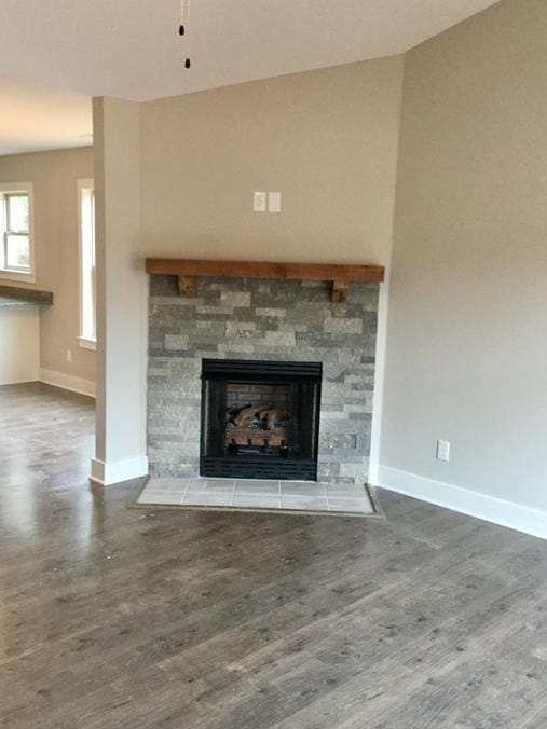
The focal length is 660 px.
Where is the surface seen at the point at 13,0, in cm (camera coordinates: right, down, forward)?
(-101, -141, 256)

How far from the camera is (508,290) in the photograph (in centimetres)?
351

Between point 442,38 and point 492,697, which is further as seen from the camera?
point 442,38

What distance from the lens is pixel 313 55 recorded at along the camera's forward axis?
3.60m

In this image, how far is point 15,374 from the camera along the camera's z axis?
22.7 ft

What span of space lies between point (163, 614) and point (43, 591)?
1.82ft

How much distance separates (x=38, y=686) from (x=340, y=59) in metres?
3.42

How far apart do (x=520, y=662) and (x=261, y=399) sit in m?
2.37

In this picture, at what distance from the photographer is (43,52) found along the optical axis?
3.10 meters

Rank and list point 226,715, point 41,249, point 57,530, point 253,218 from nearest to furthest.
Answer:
1. point 226,715
2. point 57,530
3. point 253,218
4. point 41,249

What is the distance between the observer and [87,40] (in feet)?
9.76

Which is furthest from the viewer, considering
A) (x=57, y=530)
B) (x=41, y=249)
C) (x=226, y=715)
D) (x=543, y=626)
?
(x=41, y=249)

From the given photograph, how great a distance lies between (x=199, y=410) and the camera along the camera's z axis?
419 centimetres

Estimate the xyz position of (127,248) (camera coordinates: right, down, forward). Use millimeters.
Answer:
(-882, -703, 3999)

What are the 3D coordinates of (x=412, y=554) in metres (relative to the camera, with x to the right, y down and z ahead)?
(0.69, 0.94, 3.26)

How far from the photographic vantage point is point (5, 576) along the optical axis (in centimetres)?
294

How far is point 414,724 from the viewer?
2094mm

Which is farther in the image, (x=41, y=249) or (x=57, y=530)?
(x=41, y=249)

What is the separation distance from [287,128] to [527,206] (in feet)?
4.82

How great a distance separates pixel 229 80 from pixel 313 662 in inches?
122

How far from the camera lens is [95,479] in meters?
4.16

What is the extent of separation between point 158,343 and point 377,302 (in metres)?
1.39

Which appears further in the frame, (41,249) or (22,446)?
(41,249)
